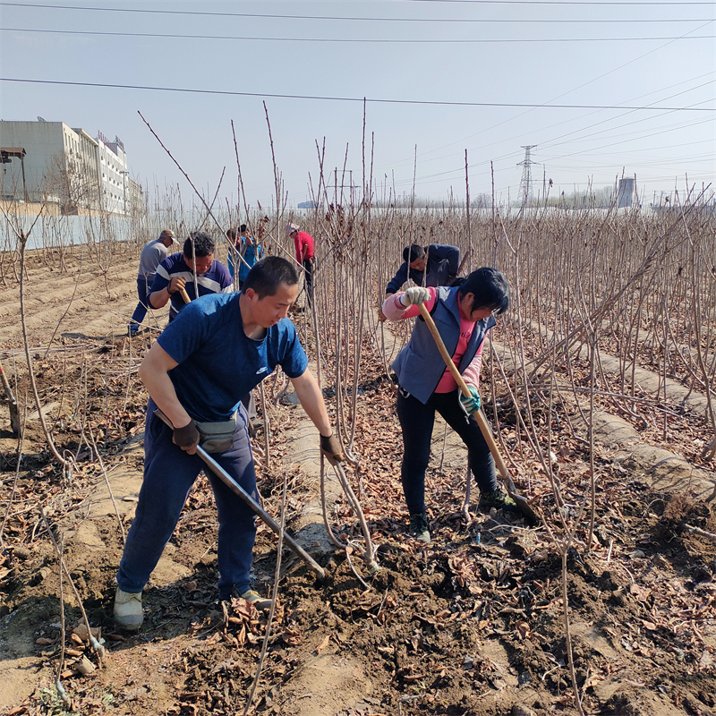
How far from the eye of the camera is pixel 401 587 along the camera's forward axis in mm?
2244

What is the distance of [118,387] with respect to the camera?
15.3ft

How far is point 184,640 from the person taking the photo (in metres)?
2.07

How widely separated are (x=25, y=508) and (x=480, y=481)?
8.14 ft

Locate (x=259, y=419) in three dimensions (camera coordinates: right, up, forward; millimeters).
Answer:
(-734, -455, 3957)

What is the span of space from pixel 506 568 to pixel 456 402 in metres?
0.78

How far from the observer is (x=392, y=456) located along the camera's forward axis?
12.4 ft

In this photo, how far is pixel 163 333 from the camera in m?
1.77

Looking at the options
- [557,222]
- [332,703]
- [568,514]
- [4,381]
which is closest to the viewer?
[332,703]

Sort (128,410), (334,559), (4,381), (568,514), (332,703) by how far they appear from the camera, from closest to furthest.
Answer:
(332,703)
(334,559)
(568,514)
(4,381)
(128,410)

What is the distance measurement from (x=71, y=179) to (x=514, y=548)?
1968 centimetres

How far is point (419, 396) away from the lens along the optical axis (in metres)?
2.42

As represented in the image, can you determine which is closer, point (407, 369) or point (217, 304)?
point (217, 304)

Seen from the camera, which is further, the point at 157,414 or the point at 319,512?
the point at 319,512

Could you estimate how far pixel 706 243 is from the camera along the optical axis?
8195mm

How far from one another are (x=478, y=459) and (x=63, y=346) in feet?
16.3

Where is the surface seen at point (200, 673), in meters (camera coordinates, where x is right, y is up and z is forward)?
(-0.56, -1.11, 1.88)

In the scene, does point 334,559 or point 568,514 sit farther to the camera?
point 568,514

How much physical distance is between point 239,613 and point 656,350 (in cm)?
542

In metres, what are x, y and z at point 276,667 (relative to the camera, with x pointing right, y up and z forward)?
(-0.29, -1.10, 1.89)

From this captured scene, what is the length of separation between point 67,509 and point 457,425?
84.1 inches

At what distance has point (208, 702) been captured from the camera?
1.78 m

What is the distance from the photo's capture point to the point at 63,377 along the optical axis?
4672 millimetres
